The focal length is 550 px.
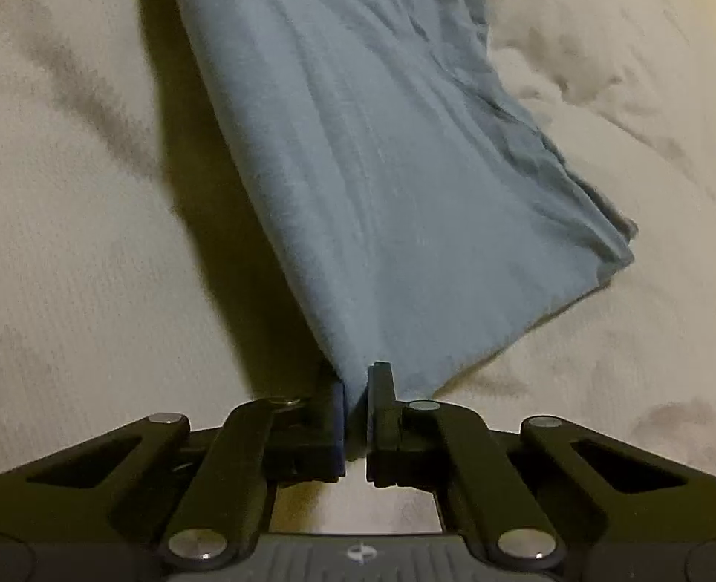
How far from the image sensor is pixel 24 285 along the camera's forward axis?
12.5 cm

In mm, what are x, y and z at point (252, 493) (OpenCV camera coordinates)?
(-14, 27, 69)

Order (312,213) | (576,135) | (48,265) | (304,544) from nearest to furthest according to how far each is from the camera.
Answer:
(304,544), (48,265), (312,213), (576,135)

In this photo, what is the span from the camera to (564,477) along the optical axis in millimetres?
72

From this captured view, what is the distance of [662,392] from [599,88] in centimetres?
26.5

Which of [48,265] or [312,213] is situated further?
[312,213]

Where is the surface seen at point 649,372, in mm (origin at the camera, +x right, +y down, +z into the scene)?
(140, 41, 239)

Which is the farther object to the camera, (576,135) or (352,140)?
(576,135)

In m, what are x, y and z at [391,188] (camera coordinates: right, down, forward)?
(0.012, -0.036, 0.193)

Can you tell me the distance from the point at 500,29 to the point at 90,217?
12.64 inches

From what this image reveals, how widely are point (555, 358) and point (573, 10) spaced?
0.310 metres

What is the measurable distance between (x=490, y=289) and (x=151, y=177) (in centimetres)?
13.4

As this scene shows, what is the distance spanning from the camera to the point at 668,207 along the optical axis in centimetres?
33.3

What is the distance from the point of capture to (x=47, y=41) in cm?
14.4

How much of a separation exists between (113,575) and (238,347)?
11.3cm

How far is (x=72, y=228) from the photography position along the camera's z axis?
138 millimetres

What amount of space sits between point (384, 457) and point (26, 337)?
9.3 centimetres

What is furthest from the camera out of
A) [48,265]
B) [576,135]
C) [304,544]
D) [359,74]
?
[576,135]

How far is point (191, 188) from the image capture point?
0.165m

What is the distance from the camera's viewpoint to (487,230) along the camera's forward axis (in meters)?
0.225

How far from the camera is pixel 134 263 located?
0.147 m

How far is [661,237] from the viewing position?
30.5cm

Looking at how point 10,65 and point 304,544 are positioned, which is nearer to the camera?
point 304,544
